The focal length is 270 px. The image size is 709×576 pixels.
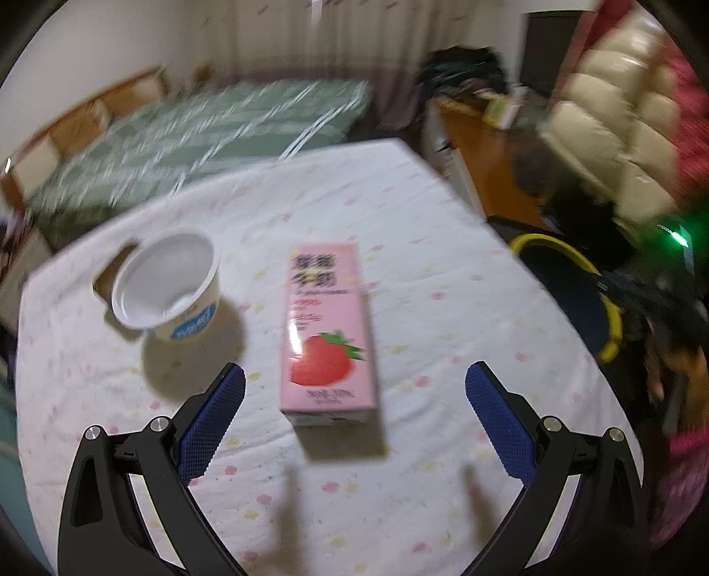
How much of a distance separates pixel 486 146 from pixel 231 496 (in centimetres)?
132.5

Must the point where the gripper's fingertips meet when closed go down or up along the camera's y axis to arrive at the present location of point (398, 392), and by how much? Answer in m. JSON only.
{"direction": "down", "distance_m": 0.032}

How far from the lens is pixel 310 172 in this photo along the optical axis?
0.31 metres

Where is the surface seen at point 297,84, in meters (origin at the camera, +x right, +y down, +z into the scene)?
(-0.398, -1.519, 1.546)

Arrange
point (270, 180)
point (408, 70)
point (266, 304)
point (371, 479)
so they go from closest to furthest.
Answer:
point (371, 479) → point (266, 304) → point (270, 180) → point (408, 70)

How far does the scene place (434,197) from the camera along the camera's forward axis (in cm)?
30.6

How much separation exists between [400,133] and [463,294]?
2745 millimetres

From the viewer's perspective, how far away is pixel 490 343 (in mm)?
197

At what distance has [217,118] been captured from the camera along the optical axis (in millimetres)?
1109

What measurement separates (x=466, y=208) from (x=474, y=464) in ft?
0.91

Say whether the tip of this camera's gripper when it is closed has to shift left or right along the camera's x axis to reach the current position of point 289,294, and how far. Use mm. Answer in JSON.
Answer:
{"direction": "left", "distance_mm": 40}

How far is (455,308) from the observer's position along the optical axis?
0.710 ft

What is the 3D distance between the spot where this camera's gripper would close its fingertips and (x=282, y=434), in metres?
0.07

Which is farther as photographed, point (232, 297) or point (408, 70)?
point (408, 70)

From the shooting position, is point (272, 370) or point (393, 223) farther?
point (393, 223)

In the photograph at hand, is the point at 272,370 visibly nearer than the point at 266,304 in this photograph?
Yes

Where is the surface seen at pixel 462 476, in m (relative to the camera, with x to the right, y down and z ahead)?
(0.071, 0.119, 0.135)

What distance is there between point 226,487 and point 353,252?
0.18 meters

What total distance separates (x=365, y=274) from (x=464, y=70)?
2.20 meters

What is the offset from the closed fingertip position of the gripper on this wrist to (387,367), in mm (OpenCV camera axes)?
(25, 18, 53)

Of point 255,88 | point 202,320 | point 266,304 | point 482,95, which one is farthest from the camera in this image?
point 255,88

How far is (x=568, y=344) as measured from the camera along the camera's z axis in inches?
7.70

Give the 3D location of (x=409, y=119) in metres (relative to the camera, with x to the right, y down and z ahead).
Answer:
(0.601, -1.795, 2.390)

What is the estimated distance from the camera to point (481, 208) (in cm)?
64.8

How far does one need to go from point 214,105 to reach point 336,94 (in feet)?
2.69

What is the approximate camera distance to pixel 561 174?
0.54 meters

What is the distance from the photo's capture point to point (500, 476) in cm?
13.3
